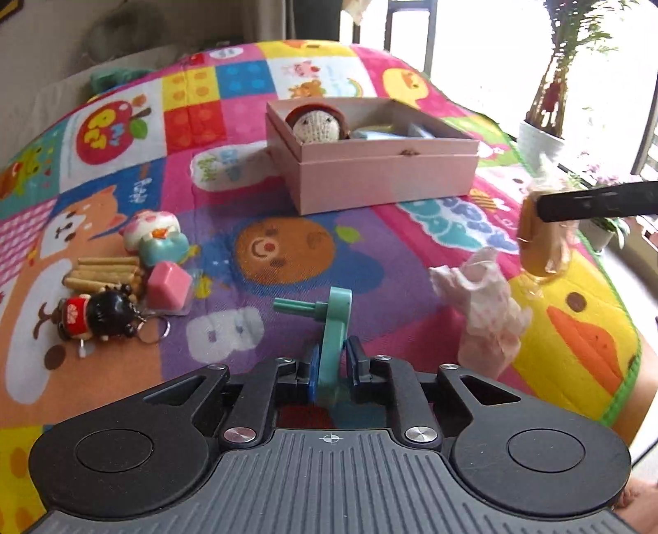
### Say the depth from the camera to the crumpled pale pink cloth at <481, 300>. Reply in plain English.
Maybe 14.1 centimeters.

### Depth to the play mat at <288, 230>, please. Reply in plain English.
Around 25.7 centimeters.

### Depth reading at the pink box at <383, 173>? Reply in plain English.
I'd estimate 26.6 centimeters.

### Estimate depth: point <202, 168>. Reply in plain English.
I'd estimate 35.3 centimeters.

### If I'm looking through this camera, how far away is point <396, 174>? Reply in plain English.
27.2 centimeters.

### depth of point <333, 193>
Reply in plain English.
The depth is 26.4 centimeters.

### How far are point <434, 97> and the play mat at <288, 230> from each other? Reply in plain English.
That's roughly 54.6 centimeters.

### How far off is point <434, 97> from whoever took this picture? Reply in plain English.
About 57.8 centimeters from the camera.

